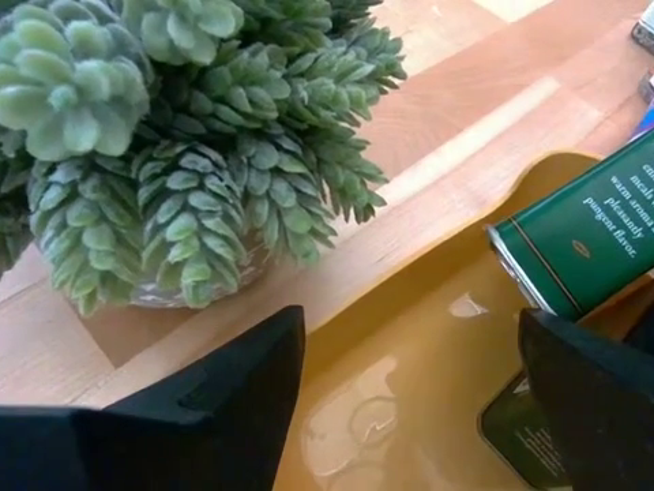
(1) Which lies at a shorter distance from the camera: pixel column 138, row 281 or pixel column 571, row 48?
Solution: pixel column 138, row 281
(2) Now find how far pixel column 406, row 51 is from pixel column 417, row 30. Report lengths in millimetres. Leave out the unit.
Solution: 26
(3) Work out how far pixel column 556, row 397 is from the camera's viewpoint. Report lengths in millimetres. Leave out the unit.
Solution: 81
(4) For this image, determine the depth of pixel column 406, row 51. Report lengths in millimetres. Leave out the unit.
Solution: 267
